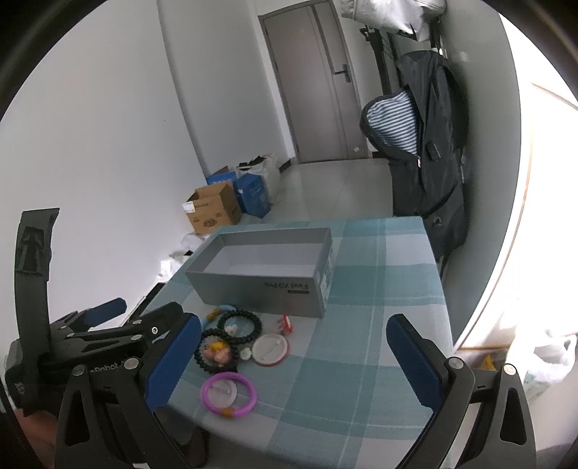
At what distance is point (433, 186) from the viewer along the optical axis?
362 mm

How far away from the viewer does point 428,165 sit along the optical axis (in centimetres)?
34.8

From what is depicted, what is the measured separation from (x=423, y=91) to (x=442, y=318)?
38.9cm

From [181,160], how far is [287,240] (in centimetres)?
117.4

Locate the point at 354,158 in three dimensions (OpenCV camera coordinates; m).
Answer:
(0.674, -1.038, 2.314)

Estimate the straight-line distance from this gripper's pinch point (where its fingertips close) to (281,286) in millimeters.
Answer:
103

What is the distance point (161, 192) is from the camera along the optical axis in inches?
40.63

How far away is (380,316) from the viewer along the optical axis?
0.23 m

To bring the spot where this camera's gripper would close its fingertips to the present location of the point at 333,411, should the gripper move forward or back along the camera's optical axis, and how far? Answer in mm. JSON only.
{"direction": "forward", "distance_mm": 24}

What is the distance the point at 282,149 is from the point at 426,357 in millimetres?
2602

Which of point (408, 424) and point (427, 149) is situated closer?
point (408, 424)

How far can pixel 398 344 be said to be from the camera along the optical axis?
0.286 feet

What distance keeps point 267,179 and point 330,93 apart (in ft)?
4.45

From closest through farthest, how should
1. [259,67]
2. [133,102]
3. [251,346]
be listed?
[251,346] < [133,102] < [259,67]

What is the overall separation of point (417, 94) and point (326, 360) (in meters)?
0.45

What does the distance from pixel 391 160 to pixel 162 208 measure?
1128 millimetres

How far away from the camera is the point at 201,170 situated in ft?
4.20

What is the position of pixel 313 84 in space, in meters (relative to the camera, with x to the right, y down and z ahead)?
(0.194, -1.795, 1.915)

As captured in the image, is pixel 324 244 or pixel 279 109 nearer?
pixel 324 244

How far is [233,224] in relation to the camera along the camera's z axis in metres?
1.18

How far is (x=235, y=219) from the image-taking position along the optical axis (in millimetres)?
1211

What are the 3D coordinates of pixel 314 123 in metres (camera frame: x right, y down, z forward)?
(0.222, -1.427, 2.208)

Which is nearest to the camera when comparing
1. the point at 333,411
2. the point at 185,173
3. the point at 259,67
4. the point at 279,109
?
the point at 333,411

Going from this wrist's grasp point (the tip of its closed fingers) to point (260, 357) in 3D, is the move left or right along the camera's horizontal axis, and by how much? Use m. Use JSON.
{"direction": "left", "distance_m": 0.038}

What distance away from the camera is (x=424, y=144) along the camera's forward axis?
1.089 ft

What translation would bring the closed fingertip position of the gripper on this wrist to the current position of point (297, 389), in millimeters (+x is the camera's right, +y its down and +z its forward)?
(1, 93, 50)

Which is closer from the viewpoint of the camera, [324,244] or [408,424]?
[408,424]
